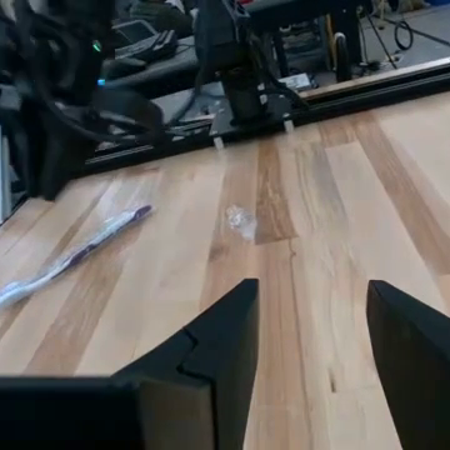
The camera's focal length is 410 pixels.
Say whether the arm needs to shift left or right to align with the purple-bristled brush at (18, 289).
Easy: left.
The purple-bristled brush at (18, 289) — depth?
Estimated at 39 centimetres.
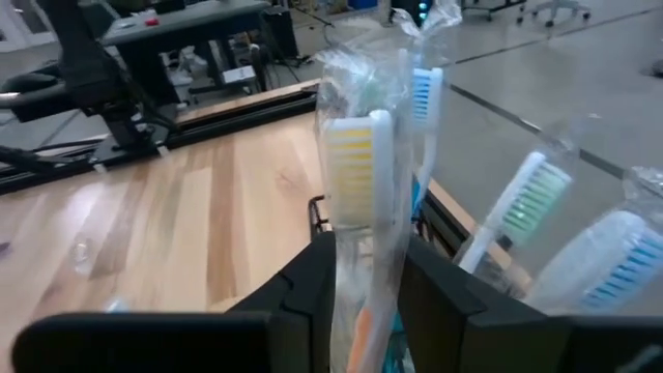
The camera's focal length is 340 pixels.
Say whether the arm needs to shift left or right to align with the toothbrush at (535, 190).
Easy: right.
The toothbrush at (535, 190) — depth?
Estimated at 11 centimetres.
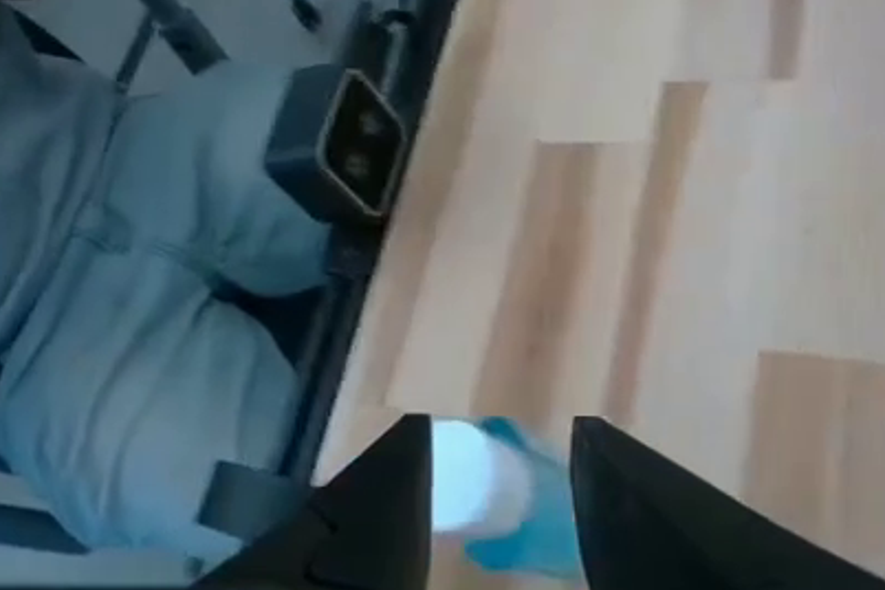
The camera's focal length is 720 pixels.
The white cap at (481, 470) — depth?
Estimated at 14 centimetres.
